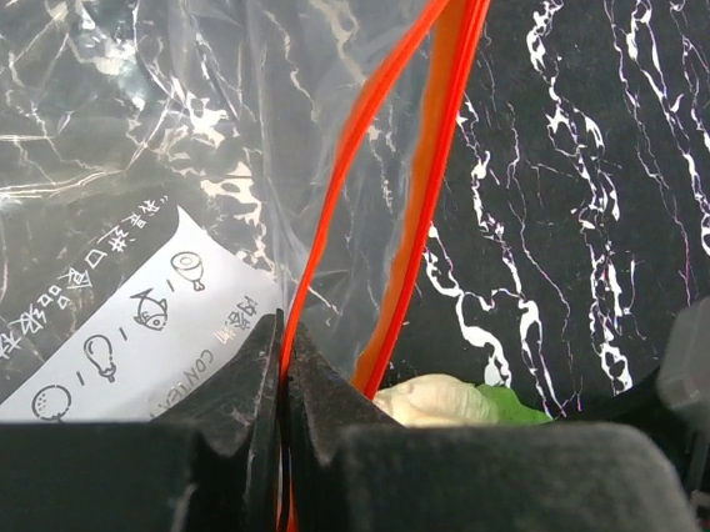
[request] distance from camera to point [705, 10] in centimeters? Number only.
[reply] 50
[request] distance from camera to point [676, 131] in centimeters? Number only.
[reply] 46
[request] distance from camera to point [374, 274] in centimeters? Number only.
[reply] 31
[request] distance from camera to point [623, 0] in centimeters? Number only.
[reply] 44
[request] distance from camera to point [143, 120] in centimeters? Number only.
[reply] 25
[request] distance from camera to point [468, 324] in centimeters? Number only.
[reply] 34
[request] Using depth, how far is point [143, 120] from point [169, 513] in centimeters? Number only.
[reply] 24
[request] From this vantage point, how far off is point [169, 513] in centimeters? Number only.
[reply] 4
